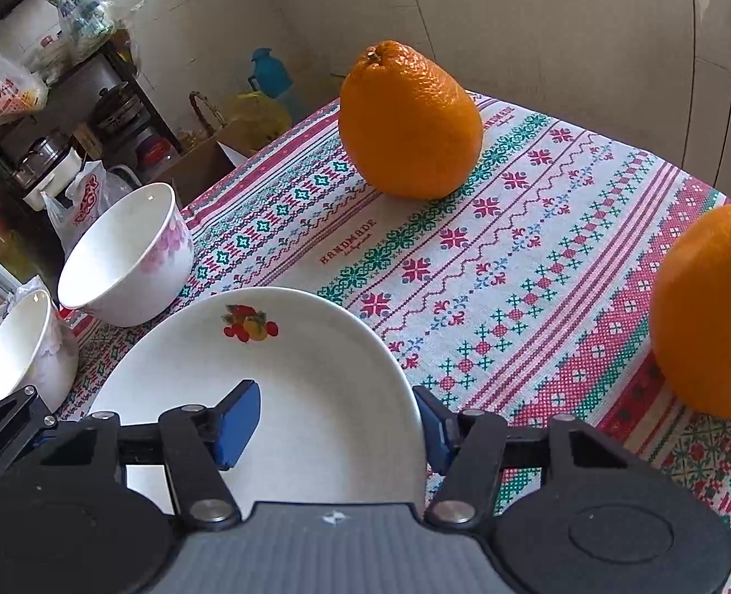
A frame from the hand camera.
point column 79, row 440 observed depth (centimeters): 7.2
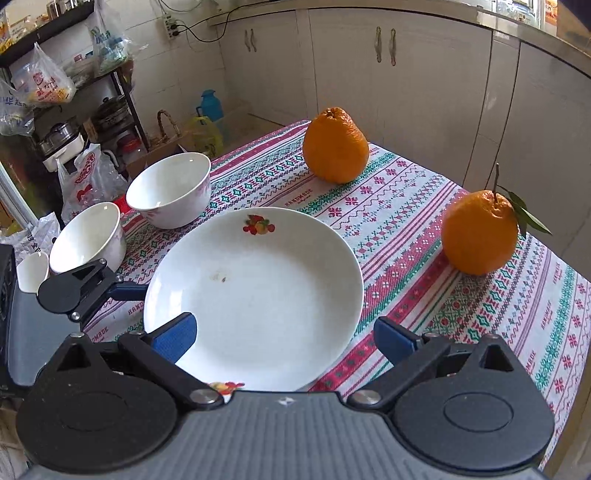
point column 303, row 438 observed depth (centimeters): 4.2
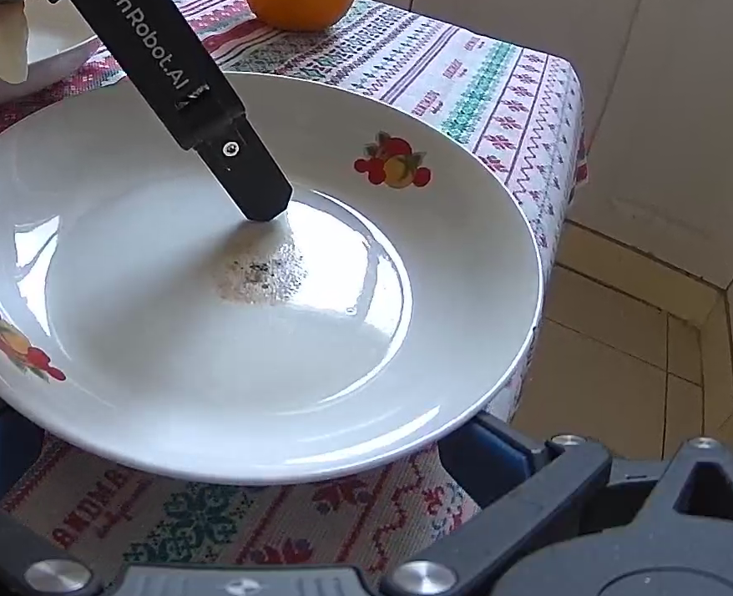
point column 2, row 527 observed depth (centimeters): 6.0
